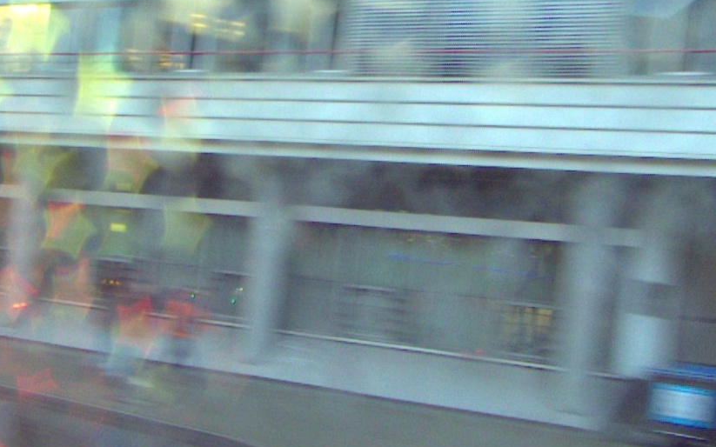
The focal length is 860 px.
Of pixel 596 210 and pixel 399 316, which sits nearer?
pixel 596 210

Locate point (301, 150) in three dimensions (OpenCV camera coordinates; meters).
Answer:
(-1.10, -1.32, 16.43)

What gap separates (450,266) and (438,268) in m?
0.23

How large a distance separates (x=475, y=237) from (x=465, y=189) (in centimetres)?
91

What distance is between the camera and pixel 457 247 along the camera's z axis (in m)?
16.8

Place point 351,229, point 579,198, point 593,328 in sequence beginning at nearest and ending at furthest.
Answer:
1. point 593,328
2. point 579,198
3. point 351,229

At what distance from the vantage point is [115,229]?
19.0m

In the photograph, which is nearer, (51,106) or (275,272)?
(275,272)

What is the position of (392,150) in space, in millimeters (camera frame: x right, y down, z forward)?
(585, -1256, 15945)

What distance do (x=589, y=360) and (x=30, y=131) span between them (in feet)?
37.7

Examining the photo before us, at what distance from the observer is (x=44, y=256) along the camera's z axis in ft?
63.3

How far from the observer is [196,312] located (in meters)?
14.9

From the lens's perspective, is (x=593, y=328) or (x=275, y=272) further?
(x=275, y=272)

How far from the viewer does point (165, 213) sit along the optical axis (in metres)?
18.4

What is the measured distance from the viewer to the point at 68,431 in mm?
18099

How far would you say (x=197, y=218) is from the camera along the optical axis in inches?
724

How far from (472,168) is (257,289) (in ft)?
15.1

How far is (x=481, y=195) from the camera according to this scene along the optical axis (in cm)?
1664

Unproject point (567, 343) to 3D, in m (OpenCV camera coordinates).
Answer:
(3.52, 1.98, 15.05)

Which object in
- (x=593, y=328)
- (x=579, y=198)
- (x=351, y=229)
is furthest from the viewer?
(x=351, y=229)

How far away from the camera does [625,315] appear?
1563 cm

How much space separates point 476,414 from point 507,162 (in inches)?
166

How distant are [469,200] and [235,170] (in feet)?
16.1
